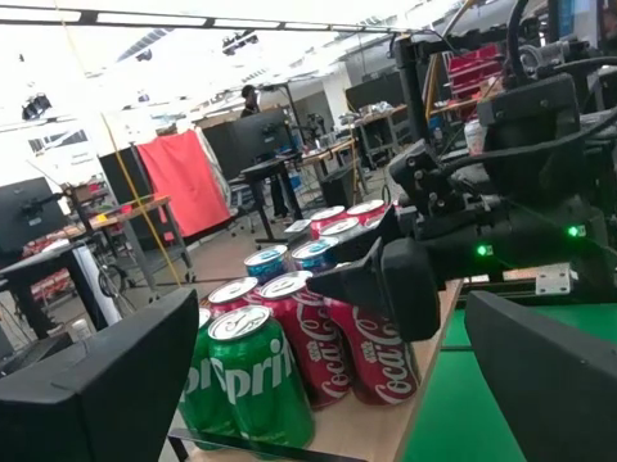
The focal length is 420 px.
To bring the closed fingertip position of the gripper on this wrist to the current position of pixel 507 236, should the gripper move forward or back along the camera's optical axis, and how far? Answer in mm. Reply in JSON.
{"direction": "forward", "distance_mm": 186}

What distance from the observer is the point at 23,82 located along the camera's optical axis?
14.968 feet

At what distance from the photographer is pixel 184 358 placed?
95mm

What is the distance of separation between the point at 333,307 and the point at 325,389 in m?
0.091

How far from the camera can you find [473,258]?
1.002 feet

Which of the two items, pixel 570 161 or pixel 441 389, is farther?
pixel 441 389

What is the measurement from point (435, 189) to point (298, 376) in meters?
0.193

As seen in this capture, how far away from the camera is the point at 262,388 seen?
32.6cm

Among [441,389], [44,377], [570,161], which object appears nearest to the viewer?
[44,377]

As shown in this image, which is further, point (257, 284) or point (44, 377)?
point (257, 284)

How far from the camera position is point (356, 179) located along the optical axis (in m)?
4.889

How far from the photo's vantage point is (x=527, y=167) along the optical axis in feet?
0.937

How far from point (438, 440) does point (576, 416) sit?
0.499 metres

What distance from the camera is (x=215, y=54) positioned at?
527.9 centimetres

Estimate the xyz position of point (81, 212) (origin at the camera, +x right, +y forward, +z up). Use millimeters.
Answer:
(-1704, 3057, 140)

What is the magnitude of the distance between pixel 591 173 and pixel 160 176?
17.685 ft

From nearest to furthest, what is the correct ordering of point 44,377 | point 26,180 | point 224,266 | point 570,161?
point 44,377 → point 570,161 → point 26,180 → point 224,266

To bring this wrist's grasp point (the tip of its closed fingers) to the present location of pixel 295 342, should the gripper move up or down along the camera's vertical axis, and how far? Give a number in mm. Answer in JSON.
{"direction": "down", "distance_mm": 80}

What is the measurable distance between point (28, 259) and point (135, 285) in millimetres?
1660

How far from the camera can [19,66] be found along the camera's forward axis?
452.8 cm

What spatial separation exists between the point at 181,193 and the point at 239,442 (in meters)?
5.330

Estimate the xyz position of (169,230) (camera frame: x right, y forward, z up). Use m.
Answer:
(-1.591, 4.688, 0.007)

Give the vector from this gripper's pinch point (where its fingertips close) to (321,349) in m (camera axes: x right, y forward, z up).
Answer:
(0.005, 0.272, -0.089)

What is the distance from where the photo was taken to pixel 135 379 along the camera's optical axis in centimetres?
7.2

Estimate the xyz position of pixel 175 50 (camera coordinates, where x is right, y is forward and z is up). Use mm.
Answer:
(-1649, 5092, 2234)

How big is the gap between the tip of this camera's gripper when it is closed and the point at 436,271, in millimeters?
230

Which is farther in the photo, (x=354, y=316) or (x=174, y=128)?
(x=174, y=128)
